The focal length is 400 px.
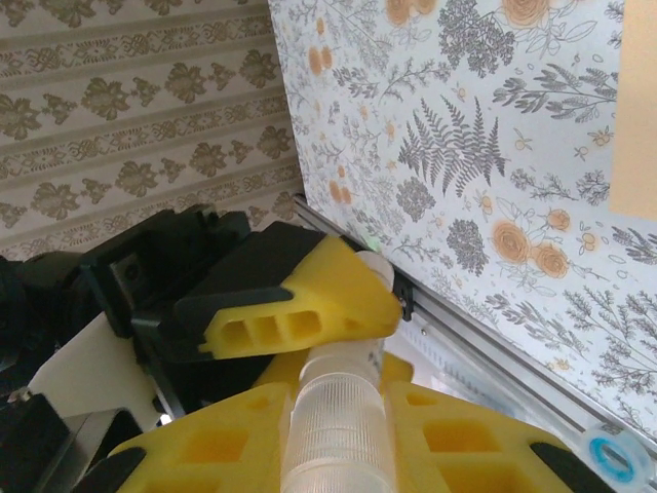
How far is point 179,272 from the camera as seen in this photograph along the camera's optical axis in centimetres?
15.5

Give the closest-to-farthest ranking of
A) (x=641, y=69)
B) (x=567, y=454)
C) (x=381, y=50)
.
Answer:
(x=567, y=454), (x=641, y=69), (x=381, y=50)

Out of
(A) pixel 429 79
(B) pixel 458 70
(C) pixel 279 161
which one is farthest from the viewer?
(C) pixel 279 161

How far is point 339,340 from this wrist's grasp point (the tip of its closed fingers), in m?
0.04

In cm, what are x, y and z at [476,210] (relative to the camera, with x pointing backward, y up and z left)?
(-38.5, 3.5, -14.0)

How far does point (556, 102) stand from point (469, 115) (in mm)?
85

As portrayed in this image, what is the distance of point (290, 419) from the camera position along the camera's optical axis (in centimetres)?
9.1

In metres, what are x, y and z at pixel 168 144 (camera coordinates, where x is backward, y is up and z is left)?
(-0.733, 0.187, 0.299)

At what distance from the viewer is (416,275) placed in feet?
1.75

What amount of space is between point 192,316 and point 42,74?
2.280 feet

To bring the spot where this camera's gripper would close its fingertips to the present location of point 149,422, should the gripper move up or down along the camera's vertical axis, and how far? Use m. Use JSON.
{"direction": "down", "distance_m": 0.034}

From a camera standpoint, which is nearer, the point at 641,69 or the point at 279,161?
the point at 641,69

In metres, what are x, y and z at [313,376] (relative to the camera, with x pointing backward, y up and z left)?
(-0.105, -0.034, 0.005)

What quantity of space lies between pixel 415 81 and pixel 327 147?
0.833ft

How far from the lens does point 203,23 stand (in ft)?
2.26

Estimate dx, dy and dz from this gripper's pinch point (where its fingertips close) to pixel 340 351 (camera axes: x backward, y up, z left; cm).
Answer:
(-2.5, 0.5, -0.1)

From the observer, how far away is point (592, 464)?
1.133ft

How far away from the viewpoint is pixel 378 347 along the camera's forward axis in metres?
0.13

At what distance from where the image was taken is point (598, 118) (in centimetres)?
25.5

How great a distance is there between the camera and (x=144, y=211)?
755 mm

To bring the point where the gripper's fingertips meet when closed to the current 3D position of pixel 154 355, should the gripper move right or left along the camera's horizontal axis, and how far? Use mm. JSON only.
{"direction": "left", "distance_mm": 63}

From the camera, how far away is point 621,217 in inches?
10.35

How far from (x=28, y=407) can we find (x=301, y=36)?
1.963ft

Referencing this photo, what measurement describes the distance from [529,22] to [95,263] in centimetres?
30.3

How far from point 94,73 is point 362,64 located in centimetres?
46.1

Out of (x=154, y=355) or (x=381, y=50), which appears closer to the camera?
(x=154, y=355)

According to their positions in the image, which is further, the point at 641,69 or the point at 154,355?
the point at 641,69
